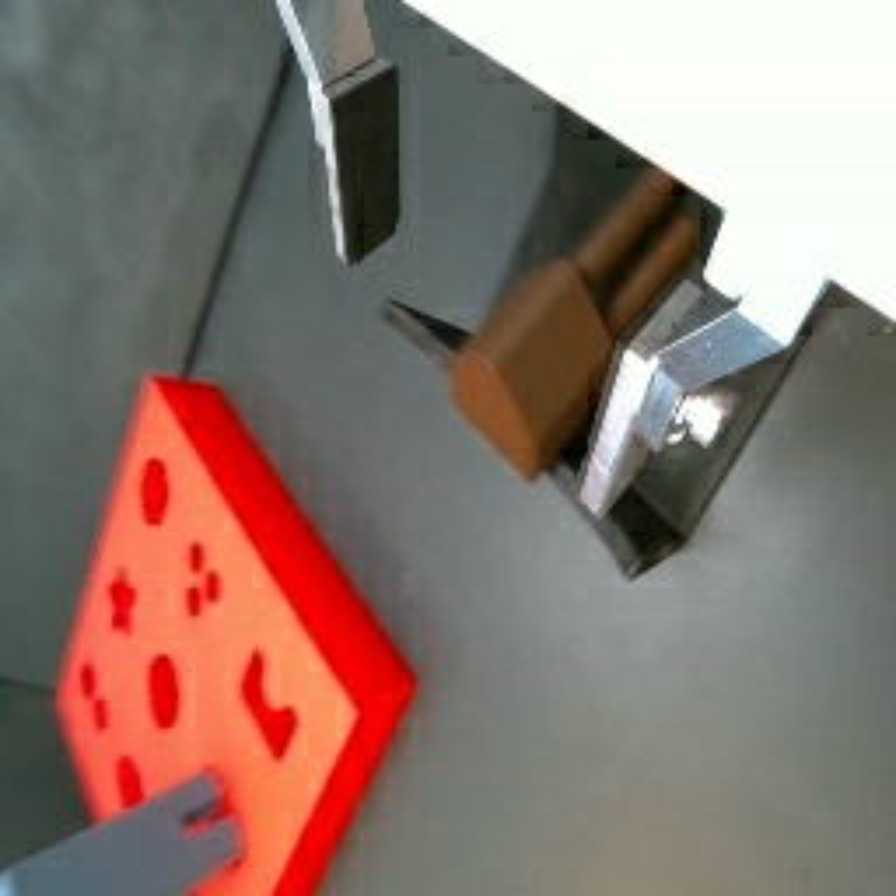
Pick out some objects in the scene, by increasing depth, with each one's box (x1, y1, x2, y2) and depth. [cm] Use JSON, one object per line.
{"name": "brown wooden block", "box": [452, 259, 612, 480], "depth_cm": 17.2}
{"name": "gray plastic part", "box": [0, 774, 242, 896], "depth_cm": 27.7}
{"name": "red board with cutouts", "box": [60, 378, 413, 896], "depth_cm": 31.4}

